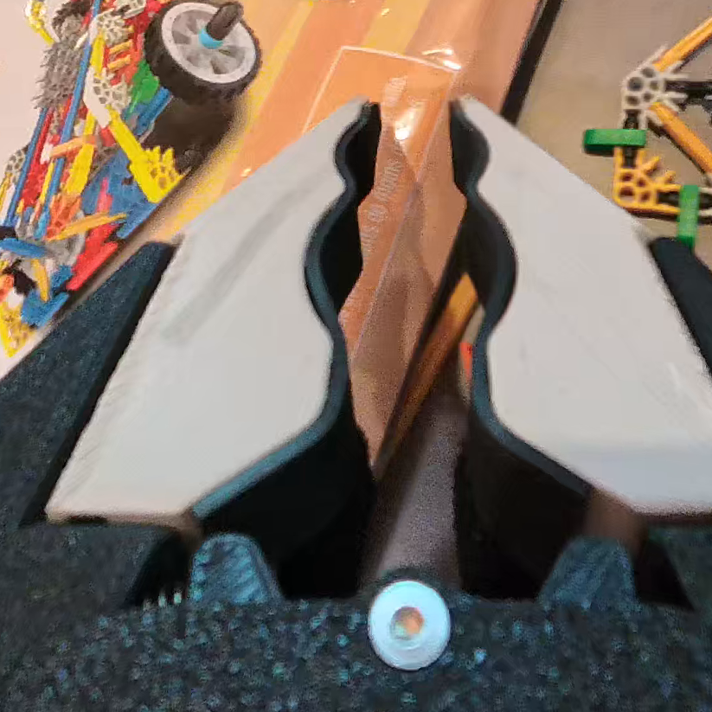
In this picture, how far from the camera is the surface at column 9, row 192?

About 20.4cm

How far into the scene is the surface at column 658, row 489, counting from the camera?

About 6.7cm

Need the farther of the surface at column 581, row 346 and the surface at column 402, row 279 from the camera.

The surface at column 402, row 279

